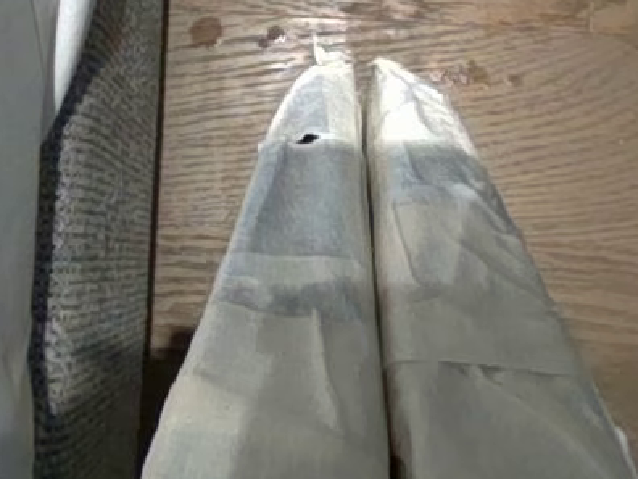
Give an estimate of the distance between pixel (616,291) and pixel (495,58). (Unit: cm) 16.1
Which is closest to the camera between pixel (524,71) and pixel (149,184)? pixel (149,184)
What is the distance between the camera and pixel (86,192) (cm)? 34.7
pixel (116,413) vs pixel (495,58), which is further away pixel (495,58)
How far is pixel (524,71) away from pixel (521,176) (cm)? 6.6
